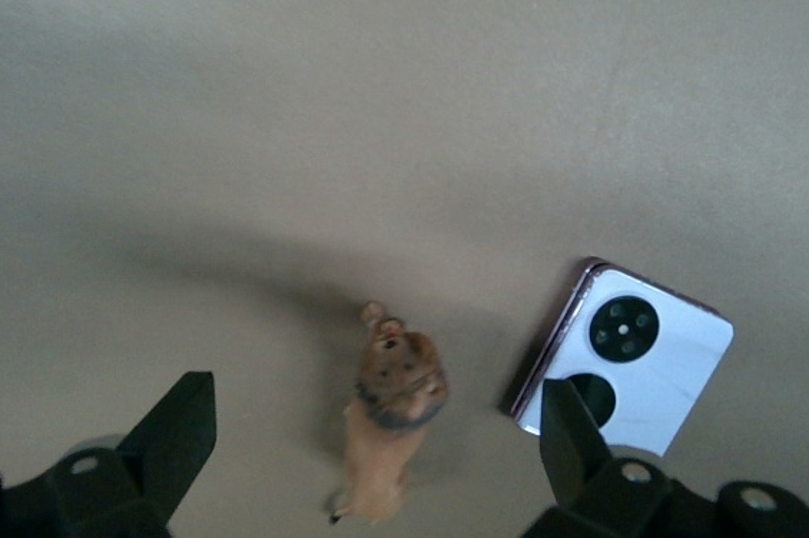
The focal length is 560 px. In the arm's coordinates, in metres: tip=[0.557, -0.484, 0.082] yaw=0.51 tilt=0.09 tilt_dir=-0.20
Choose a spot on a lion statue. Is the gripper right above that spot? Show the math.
Lion statue: pixel (397, 384)
Going straight down, the gripper lands at: (378, 357)
Offset right in the image: about 0.007 m
Offset up in the image: about -0.006 m
Image right, in the arm's axes = (cos(yaw), sin(yaw)) = (cos(0.51), sin(0.51)) = (0.873, 0.488)
Image up, in the arm's axes = (-sin(yaw), cos(yaw)) = (-0.488, 0.873)
Move = offset right * image right + offset up * image up = 0.007 * (0.873, 0.488) + (-0.006) * (-0.488, 0.873) = (0.009, -0.002) m
Goal = tip + move = (0.557, -0.484) + (0.009, -0.002) = (0.566, -0.486) m
Distance to move = sqrt(0.009^2 + (-0.002)^2) = 0.009 m
Lined up (within 0.02 m)? 0.009 < 0.02, so yes
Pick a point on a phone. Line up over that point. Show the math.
Phone: pixel (637, 354)
Going straight down, the gripper lands at: (378, 357)
Offset right in the image: about 0.116 m
Offset up in the image: about -0.020 m
Image right, in the arm's axes = (cos(yaw), sin(yaw)) = (cos(0.51), sin(0.51)) = (0.873, 0.488)
Image up, in the arm's axes = (-sin(yaw), cos(yaw)) = (-0.488, 0.873)
Move = offset right * image right + offset up * image up = 0.116 * (0.873, 0.488) + (-0.020) * (-0.488, 0.873) = (0.111, 0.039) m
Goal = tip + move = (0.557, -0.484) + (0.111, 0.039) = (0.668, -0.445) m
Distance to move = sqrt(0.111^2 + 0.039^2) = 0.118 m
Lined up to begin with (within 0.02 m)? 0.118 >= 0.02, so no
